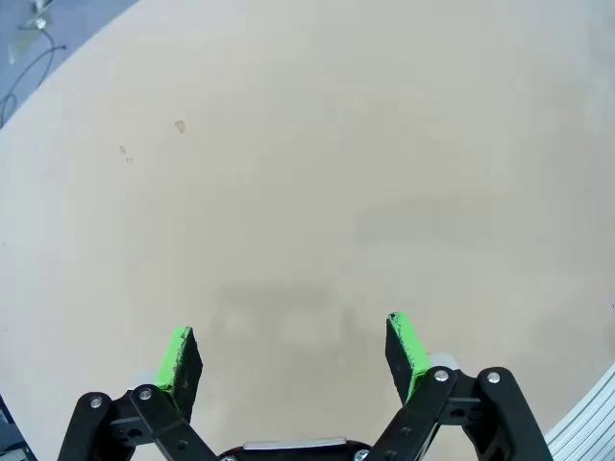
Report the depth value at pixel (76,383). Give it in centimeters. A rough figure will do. 26 centimeters
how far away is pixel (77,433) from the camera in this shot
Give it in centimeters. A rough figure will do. 7 centimeters
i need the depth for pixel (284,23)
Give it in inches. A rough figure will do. 11 inches
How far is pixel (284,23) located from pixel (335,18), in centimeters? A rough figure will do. 5 centimeters
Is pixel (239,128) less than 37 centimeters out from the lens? yes
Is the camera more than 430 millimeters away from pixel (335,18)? no
